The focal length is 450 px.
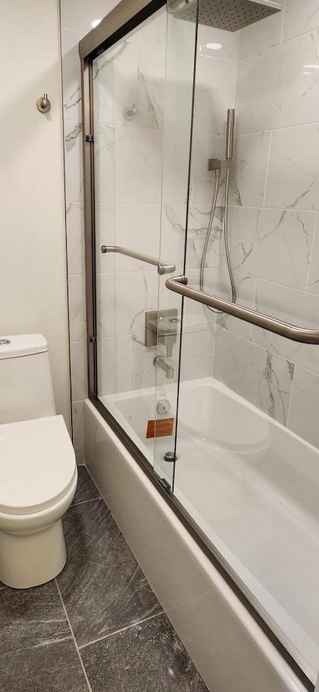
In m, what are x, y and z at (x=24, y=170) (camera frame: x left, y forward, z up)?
(0.54, 1.73, 0.70)

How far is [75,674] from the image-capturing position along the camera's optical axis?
132cm

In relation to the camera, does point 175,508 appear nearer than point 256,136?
Yes

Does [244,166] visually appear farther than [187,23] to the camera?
Yes

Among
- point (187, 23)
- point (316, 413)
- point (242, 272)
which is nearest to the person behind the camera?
point (187, 23)

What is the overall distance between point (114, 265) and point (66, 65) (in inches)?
31.9

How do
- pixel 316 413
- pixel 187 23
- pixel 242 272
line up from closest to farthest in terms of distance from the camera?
pixel 187 23, pixel 316 413, pixel 242 272

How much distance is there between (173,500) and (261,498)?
47 centimetres

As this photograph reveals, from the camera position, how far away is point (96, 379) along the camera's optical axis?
6.99 ft

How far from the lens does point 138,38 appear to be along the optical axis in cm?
158

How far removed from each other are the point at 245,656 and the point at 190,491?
523 millimetres

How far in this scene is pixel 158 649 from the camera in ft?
4.58

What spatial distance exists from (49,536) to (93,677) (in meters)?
0.43

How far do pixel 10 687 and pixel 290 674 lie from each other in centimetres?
80

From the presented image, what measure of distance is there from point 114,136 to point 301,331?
4.08 feet

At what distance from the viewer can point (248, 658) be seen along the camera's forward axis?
1088 mm

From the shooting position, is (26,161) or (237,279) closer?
(26,161)

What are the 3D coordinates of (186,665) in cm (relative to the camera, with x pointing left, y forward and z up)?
(-8, 136, -94)

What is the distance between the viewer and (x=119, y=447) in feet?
5.95

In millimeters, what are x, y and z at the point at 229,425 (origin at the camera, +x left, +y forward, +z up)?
(-319, 2075, -359)

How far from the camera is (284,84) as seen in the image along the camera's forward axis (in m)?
1.71

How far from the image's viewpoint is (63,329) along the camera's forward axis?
201cm

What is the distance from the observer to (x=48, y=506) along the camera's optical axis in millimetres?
1417
